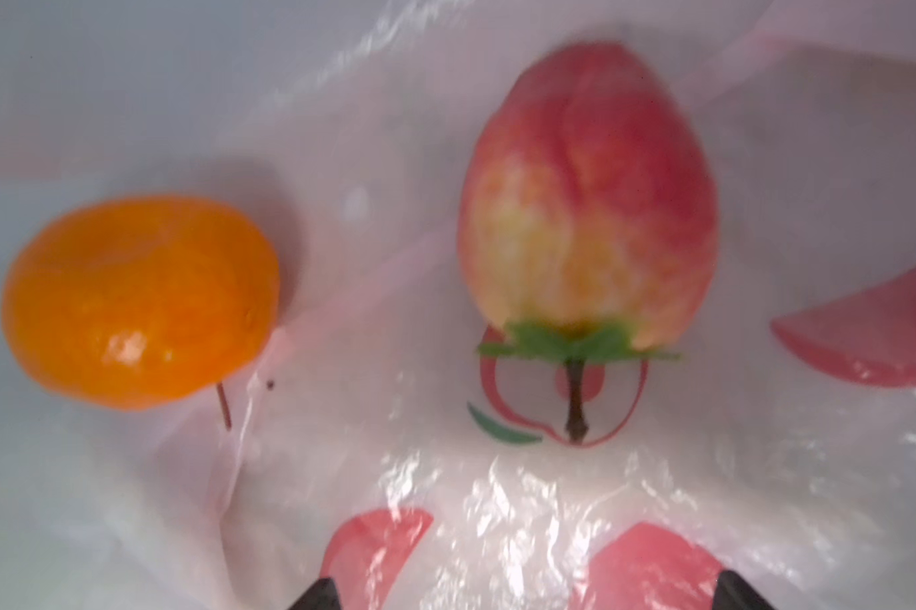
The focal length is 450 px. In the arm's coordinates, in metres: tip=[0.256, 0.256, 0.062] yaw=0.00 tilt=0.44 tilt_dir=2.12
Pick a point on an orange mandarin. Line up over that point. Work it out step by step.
Orange mandarin: at (139, 301)
Going straight down, the gripper lands at: (551, 488)
Offset right in the picture ≈ -0.099 m
Offset up in the picture ≈ 0.056 m
Picture right, in the arm's axes = (cos(yaw), sin(yaw)) = (cos(0.00), sin(0.00)) = (1.000, 0.000)
Picture up, in the arm's axes = (-sin(yaw), cos(yaw)) = (0.000, 1.000)
Move = offset right × picture right + offset up × picture up = -0.099 × (1.000, 0.000) + 0.056 × (0.000, 1.000) = (-0.099, 0.056) m
New position = tip + move = (0.256, 0.256) + (-0.099, 0.056) = (0.157, 0.312) m
Distance to move = √((-0.099)² + 0.056²) = 0.114 m
Already lined up (within 0.02 m)? 0.114 ≥ 0.02, so no
